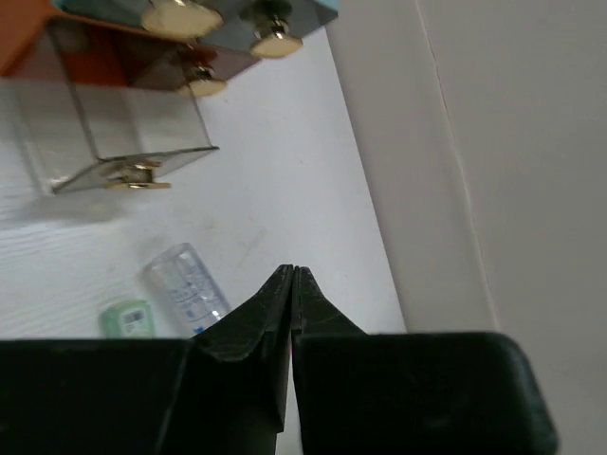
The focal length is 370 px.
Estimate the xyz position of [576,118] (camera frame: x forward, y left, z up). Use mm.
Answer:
(462, -340, 145)

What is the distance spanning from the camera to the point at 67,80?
239 millimetres

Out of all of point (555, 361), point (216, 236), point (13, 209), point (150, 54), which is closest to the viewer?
point (13, 209)

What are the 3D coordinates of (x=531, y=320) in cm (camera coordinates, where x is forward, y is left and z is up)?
(53.2, -32.7, -12.7)

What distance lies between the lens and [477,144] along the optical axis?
525 mm

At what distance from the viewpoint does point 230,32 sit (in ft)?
0.78

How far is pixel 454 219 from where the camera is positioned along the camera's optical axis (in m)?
0.56

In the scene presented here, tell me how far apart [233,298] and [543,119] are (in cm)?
45.3

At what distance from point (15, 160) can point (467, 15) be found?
0.55 metres

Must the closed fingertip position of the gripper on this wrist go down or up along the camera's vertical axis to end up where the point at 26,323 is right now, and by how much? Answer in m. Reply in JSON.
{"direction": "down", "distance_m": 0.033}

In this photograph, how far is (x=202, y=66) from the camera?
277 mm

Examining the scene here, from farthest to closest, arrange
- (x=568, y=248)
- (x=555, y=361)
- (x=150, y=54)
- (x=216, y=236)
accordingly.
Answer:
1. (x=555, y=361)
2. (x=568, y=248)
3. (x=216, y=236)
4. (x=150, y=54)

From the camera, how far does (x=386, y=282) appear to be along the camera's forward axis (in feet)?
1.94

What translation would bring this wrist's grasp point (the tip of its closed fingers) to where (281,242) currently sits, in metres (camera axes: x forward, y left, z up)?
(0.244, 0.020, 0.006)

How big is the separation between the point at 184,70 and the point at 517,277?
0.51m

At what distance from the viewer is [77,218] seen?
23.1 cm

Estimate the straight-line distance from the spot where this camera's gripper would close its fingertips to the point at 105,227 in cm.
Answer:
16.0

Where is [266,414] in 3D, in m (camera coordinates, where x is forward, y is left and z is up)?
(0.065, 0.007, -0.032)

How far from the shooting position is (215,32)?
232 mm

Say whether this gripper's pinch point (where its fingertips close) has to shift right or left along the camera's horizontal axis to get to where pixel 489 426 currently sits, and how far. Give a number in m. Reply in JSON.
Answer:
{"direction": "right", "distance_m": 0.020}

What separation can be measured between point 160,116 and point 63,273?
14.6 cm

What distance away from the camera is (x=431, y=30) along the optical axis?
0.53 meters

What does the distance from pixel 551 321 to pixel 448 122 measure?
320 mm

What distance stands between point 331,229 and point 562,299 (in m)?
0.34

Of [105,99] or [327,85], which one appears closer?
[105,99]

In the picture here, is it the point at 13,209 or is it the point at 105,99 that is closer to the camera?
the point at 13,209

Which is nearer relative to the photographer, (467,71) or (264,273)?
(264,273)
